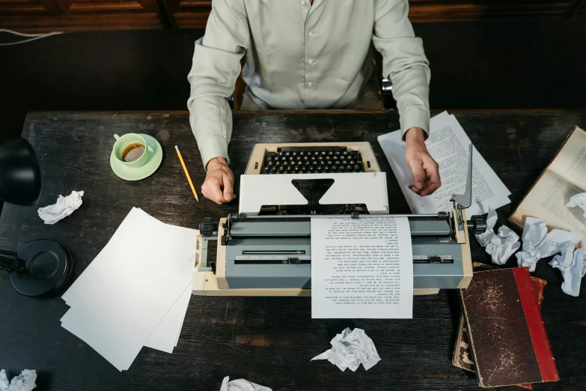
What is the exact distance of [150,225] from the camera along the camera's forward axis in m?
1.35

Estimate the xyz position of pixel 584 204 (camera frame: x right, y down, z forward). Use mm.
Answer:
(963, 28, 1283)

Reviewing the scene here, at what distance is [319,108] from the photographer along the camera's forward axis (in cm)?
171

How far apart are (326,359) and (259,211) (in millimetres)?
485

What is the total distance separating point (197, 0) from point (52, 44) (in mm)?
1183

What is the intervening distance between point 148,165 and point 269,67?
0.62 metres

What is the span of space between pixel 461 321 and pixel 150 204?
43.1 inches

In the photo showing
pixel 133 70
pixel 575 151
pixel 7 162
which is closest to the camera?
pixel 7 162

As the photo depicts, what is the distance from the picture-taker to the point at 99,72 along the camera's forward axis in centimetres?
284

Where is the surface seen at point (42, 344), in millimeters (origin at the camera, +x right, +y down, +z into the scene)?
(-771, 459, 1196)

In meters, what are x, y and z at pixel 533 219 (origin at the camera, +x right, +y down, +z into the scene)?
(0.79, 0.08, 1.28)

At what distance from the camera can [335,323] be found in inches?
47.4

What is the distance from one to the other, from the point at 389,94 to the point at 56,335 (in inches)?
56.7

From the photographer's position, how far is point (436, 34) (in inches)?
113

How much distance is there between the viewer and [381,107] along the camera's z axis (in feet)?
5.86

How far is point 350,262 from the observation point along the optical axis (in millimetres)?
972

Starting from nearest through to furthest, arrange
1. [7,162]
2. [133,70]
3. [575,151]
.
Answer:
[7,162], [575,151], [133,70]

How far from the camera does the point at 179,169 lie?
1439 mm

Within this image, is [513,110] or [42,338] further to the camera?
[513,110]

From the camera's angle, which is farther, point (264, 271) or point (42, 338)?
point (42, 338)

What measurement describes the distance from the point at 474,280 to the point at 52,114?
165 cm

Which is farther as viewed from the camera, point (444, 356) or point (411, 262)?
point (444, 356)

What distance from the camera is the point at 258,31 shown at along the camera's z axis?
1448 mm
